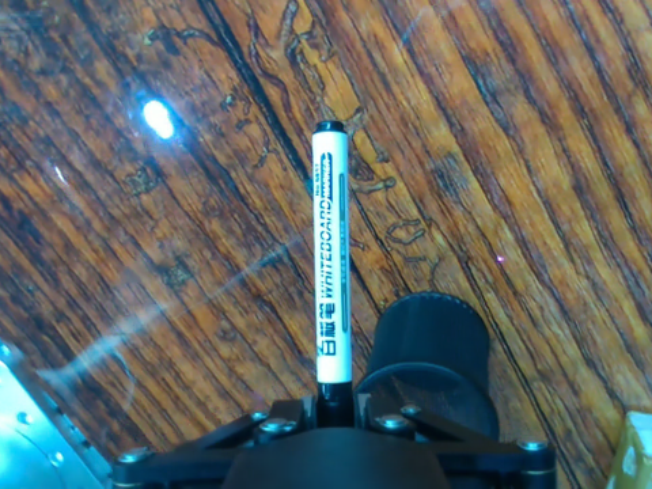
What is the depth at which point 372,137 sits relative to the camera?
0.399 meters

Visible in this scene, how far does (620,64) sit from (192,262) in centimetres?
31.7

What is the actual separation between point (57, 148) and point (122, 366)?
0.608 ft

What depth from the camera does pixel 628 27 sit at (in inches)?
13.50

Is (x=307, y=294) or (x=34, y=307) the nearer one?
(x=307, y=294)

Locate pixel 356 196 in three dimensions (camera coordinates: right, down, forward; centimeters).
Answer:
(2.1, -3.3, 41.7)

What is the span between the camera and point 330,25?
1.235 feet

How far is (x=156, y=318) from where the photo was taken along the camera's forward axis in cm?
49.3

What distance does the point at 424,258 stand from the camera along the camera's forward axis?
16.71 inches

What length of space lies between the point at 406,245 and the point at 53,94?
0.267 metres

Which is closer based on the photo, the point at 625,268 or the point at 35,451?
the point at 625,268

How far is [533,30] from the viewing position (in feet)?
1.161

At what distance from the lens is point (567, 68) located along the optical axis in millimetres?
358

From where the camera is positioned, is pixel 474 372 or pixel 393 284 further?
pixel 393 284

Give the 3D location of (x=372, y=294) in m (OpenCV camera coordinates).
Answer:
(0.034, 0.036, 0.444)

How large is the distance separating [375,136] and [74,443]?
39.7 centimetres

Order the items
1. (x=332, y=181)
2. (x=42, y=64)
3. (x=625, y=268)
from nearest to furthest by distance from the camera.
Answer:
(x=332, y=181)
(x=625, y=268)
(x=42, y=64)

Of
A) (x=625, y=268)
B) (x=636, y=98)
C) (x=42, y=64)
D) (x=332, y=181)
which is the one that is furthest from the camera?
(x=42, y=64)

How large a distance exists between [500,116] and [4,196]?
14.51 inches

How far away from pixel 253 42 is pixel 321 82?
0.049 metres

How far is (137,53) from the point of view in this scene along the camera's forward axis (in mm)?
410

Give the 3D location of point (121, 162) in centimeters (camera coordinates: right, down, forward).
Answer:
(-14.6, -5.9, 44.4)

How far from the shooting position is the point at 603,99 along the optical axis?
0.361 m
